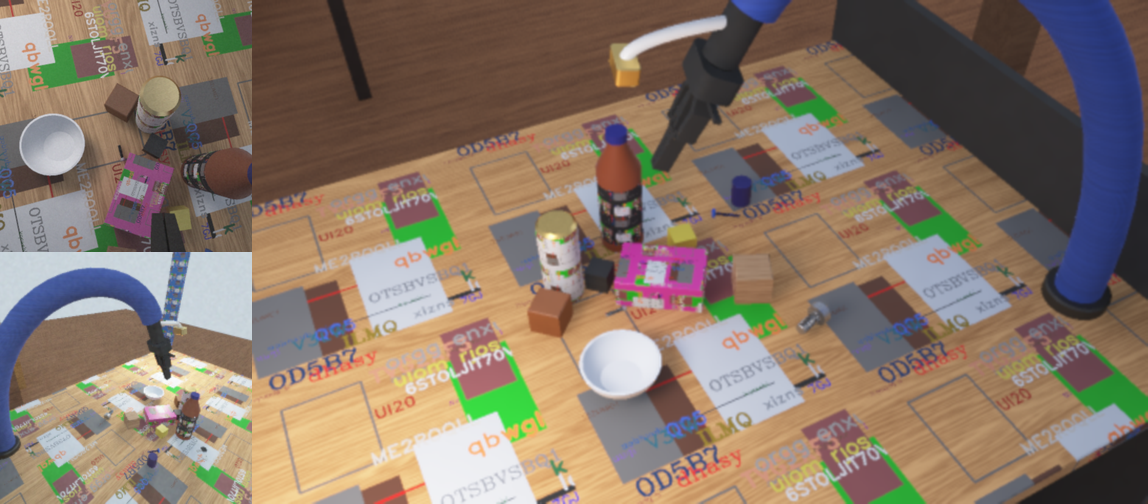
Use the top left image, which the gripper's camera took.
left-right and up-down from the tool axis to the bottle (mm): 81 to the right, 10 up
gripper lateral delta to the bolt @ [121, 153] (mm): 55 to the left
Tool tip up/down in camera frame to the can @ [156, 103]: up
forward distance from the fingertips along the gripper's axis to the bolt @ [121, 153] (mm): 214
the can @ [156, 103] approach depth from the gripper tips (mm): 123
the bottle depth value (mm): 212
